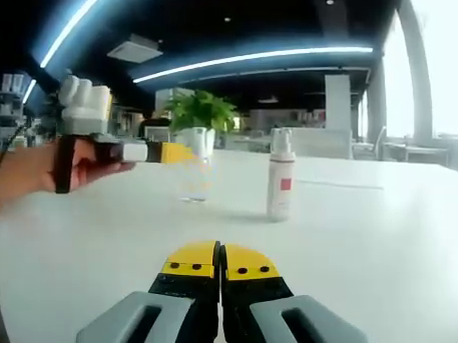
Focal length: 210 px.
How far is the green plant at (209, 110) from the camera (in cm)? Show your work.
True size ≈ 28.4 cm
Edge pixels: (170, 111), (233, 110)
Size in pixels = √((233 − 170)² + (111 − 110)²) = 63 px
Depth = focal length × true size / size in pixels = 210 × 28.4 / 63 = 94.7 cm
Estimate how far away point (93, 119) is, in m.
0.226
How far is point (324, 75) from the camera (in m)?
4.334
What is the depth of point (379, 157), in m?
1.995
